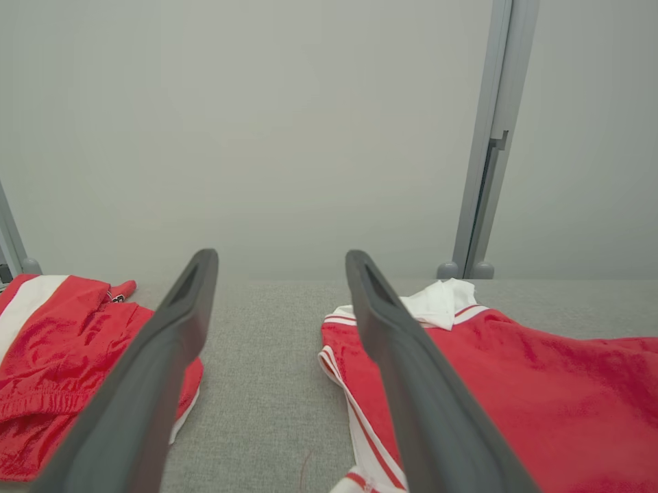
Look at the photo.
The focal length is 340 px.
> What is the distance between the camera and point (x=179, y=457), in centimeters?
Depth: 21 centimeters.
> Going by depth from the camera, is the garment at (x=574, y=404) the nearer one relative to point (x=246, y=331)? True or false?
true
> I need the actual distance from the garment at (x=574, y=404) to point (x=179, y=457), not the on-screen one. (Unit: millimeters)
It's about 268 millimeters.
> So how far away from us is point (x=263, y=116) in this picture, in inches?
Its depth is about 23 inches.
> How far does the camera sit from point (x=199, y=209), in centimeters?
I'd estimate 67 centimeters.
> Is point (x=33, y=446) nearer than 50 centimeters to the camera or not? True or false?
true
